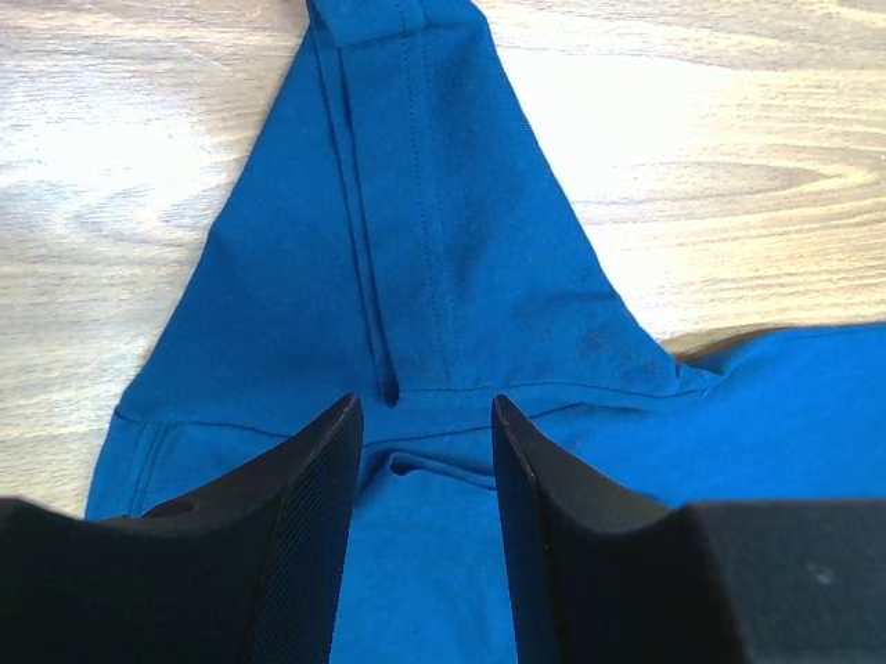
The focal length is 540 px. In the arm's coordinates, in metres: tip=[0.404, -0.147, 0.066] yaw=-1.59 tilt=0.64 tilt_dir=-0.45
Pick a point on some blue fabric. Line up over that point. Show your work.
Blue fabric: pixel (398, 259)
Where the gripper would land: (391, 359)
Gap right in the image ≈ 0.003 m
Gap up in the image ≈ 0.034 m
Image right, in the arm's axes = (cos(yaw), sin(yaw)) = (cos(-1.59), sin(-1.59)) = (-0.019, -1.000)
Image up, in the arm's axes = (-sin(yaw), cos(yaw)) = (1.000, -0.019)
Move = gap right · image right + gap up · image up = 0.003 · (-0.019, -1.000) + 0.034 · (1.000, -0.019) = (0.034, -0.004) m
Target = tip + move = (0.404, -0.147) + (0.034, -0.004) = (0.438, -0.151) m
Distance to move = √(0.034² + (-0.004)²) = 0.034 m
Lined up before moving (within 0.02 m)? 0.034 ≥ 0.02, so no
